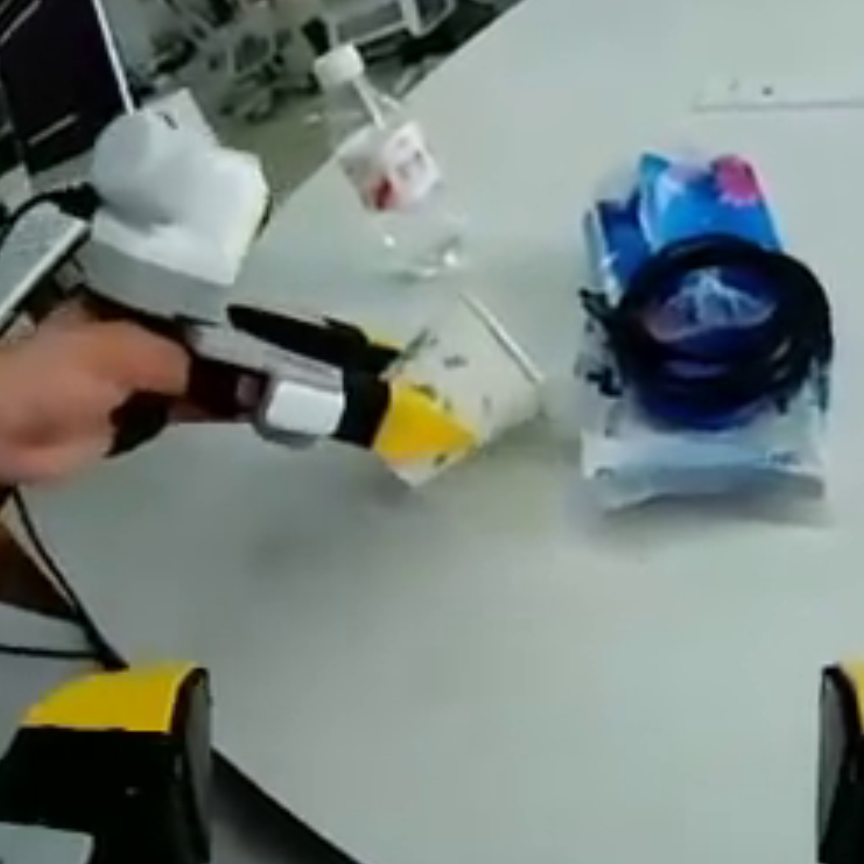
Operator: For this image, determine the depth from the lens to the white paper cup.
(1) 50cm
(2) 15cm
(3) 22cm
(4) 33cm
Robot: (4) 33cm
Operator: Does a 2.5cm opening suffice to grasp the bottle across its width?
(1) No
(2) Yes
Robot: (1) No
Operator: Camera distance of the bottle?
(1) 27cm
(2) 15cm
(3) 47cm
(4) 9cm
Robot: (3) 47cm
